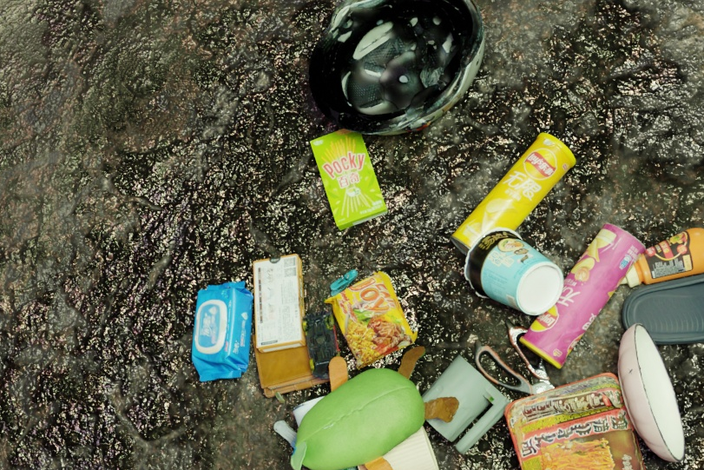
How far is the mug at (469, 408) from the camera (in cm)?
115.6
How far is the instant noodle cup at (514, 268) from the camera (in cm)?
114.7
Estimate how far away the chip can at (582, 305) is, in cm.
114.5
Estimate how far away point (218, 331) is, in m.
1.23
